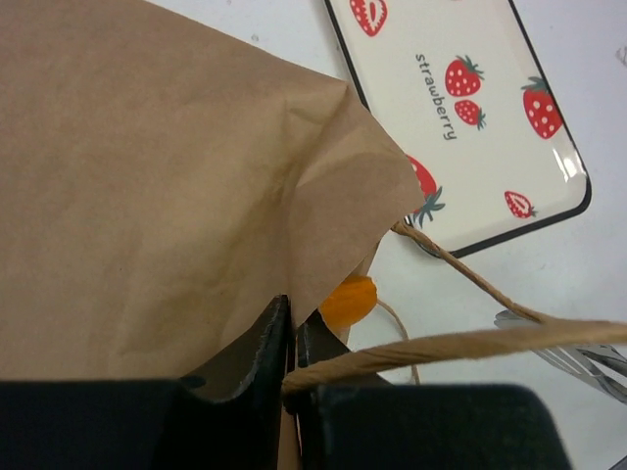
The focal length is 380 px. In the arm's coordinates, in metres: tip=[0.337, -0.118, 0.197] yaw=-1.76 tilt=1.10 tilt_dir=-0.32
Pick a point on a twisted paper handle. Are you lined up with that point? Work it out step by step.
Twisted paper handle: at (386, 361)
Spot straight below the gripper: (250, 318)
Error right in the picture: about 0.002 m
Error up in the picture: about -0.018 m
Picture right, in the arm's axes = (cos(yaw), sin(yaw)) = (cos(-1.76), sin(-1.76)) = (-0.188, -0.982)
Picture up, in the arm's axes = (-sin(yaw), cos(yaw)) = (0.982, -0.188)
Move = error right * picture right + error up * picture up = 0.002 * (-0.188, -0.982) + (-0.018) * (0.982, -0.188) = (-0.018, 0.001) m
Goal = tip + move = (0.337, -0.118) + (-0.018, 0.001) = (0.319, -0.117) m
Length of the move = sqrt((-0.018)^2 + 0.001^2) = 0.018 m
Lined up (within 0.02 m)? 0.018 < 0.02, so yes
